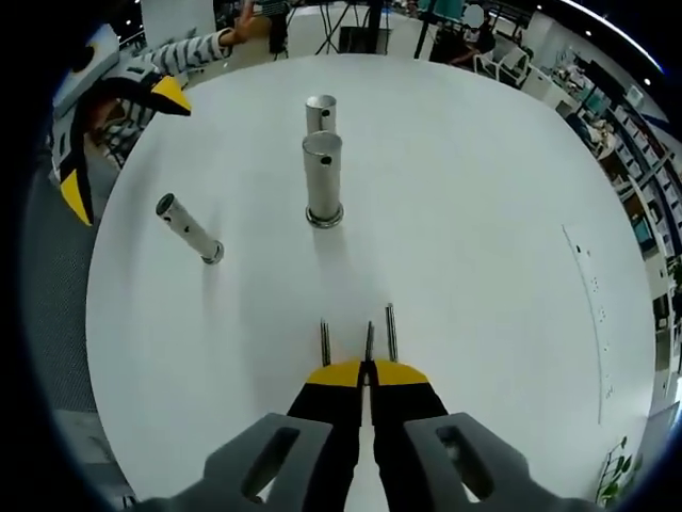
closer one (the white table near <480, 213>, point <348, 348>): point <348, 348>
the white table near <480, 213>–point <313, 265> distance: 6 inches
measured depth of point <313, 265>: 6 inches
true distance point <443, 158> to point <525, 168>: 6 inches
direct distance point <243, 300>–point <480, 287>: 7 inches
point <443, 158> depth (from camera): 8 inches
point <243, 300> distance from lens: 5 inches
